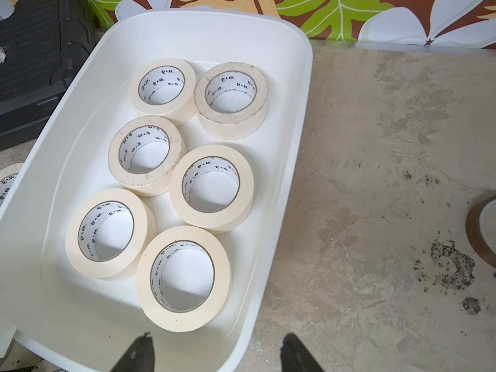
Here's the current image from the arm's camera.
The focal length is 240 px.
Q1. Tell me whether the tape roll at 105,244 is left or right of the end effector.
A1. Left.

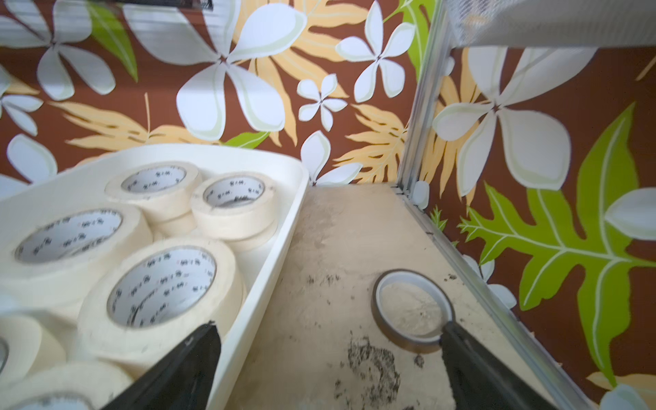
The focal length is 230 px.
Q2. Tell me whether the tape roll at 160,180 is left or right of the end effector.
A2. Left.

